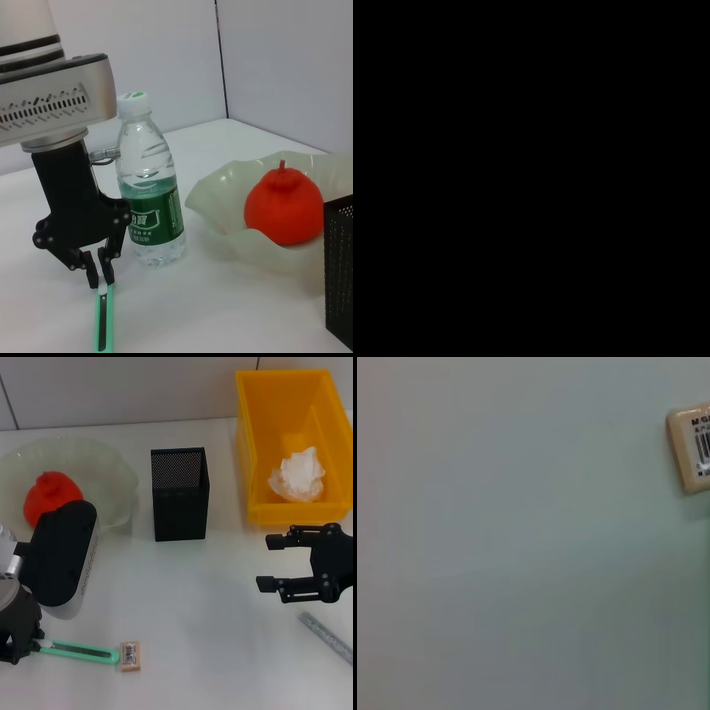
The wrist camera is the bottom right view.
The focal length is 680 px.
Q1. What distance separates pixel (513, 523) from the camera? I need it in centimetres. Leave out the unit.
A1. 19.9

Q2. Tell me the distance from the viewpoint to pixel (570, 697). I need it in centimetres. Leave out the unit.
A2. 19.6

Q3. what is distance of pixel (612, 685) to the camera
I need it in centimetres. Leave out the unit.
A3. 19.5

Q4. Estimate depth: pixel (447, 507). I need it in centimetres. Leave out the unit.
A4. 20.2

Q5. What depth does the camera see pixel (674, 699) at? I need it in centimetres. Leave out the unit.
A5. 19.2

